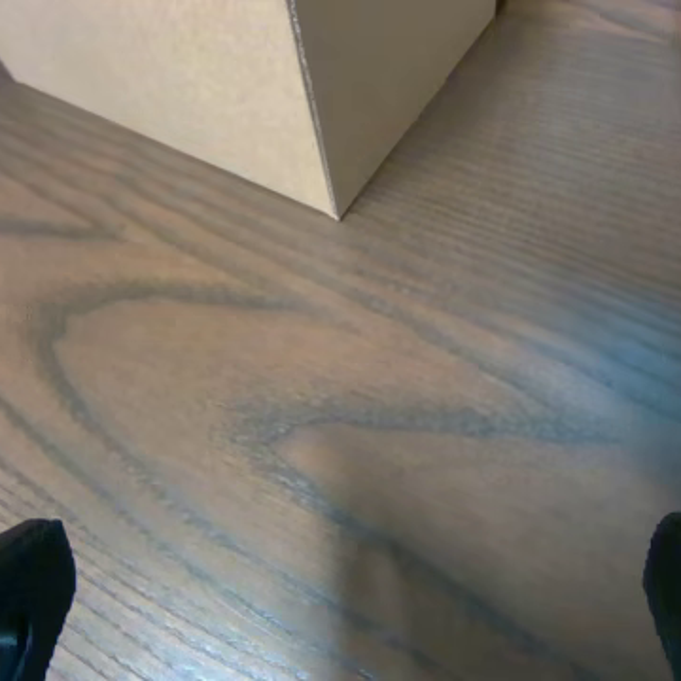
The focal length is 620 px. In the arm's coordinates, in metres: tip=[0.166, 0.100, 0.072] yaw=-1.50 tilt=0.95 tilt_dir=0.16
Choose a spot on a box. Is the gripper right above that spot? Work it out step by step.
Box: pixel (279, 86)
Spot straight below the gripper: (389, 617)
Offset right in the picture ≈ -0.028 m
Offset up in the picture ≈ 0.145 m
Picture right, in the arm's axes = (cos(yaw), sin(yaw)) = (cos(-1.50), sin(-1.50)) = (0.071, -0.997)
Picture up, in the arm's axes = (-sin(yaw), cos(yaw)) = (0.997, 0.071)
Move = offset right * picture right + offset up * picture up = -0.028 * (0.071, -0.997) + 0.145 * (0.997, 0.071) = (0.143, 0.038) m
Target = tip + move = (0.166, 0.100) + (0.143, 0.038) = (0.309, 0.138) m
Length of the move = sqrt(0.143^2 + 0.038^2) = 0.148 m
Lined up (within 0.02 m)? 0.148 >= 0.02, so no
